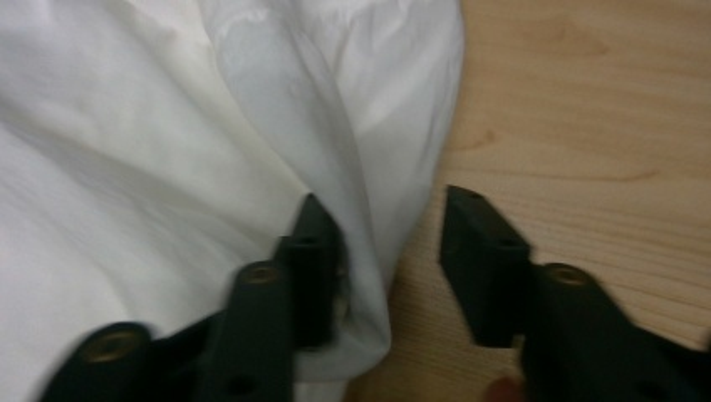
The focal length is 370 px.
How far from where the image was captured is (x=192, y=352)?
0.214 feet

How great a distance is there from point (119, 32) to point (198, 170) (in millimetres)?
95

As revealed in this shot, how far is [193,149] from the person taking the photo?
0.441ft

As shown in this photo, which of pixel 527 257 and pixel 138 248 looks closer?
pixel 527 257

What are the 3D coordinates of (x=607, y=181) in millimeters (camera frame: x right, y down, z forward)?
(101, -8, 144)

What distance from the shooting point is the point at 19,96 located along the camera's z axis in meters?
0.155

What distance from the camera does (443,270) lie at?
0.323 feet

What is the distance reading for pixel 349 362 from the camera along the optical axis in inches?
3.58

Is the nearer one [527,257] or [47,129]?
[527,257]

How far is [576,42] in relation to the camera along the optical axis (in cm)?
17.1

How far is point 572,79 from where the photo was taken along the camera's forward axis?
163mm

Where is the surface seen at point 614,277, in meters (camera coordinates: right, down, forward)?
(0.094, 0.027, 0.130)

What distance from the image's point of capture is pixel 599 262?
5.20 inches

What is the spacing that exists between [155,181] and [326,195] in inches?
2.77

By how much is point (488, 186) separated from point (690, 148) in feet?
0.291

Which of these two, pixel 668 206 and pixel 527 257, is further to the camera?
pixel 668 206

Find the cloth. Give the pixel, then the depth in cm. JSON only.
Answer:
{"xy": [168, 126], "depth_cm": 14.3}

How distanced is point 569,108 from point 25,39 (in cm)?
25.1
